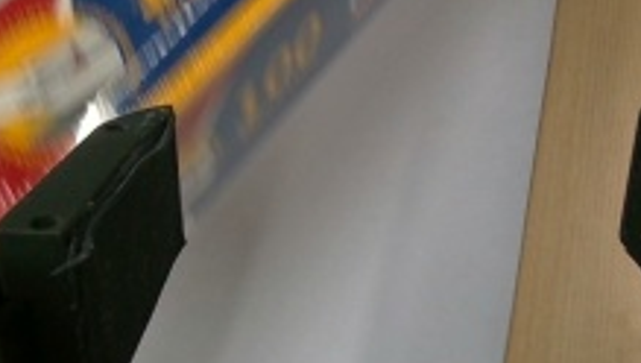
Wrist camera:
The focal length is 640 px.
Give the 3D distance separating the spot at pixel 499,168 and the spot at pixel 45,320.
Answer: approximately 214 mm
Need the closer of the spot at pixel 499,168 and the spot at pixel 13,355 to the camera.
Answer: the spot at pixel 13,355
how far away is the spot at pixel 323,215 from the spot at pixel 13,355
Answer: approximately 182 mm
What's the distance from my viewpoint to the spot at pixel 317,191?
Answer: approximately 255 mm
